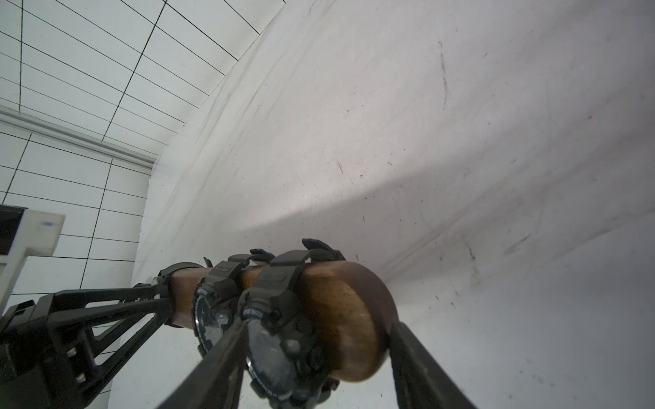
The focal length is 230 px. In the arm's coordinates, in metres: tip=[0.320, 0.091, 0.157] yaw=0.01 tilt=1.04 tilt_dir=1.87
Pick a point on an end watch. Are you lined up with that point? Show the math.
End watch: at (284, 339)
Going straight down, the gripper lands at: (329, 335)
Error right in the image ≈ -0.017 m
Error up in the image ≈ -0.002 m
Image right, in the arm's axes = (cos(yaw), sin(yaw)) = (cos(0.01), sin(0.01)) = (1.000, 0.010)
Image up, in the arm's axes = (-sin(yaw), cos(yaw)) = (-0.010, 1.000)
Move = error right × image right + error up × image up = -0.017 × (1.000, 0.010) + (-0.002) × (-0.010, 1.000) = (-0.017, -0.002) m
New position = tip + move = (0.320, 0.091) + (-0.017, -0.002) = (0.303, 0.089) m
Length of the move = √((-0.017)² + (-0.002)²) = 0.017 m
Lined up (within 0.02 m)? 0.017 < 0.02, so yes
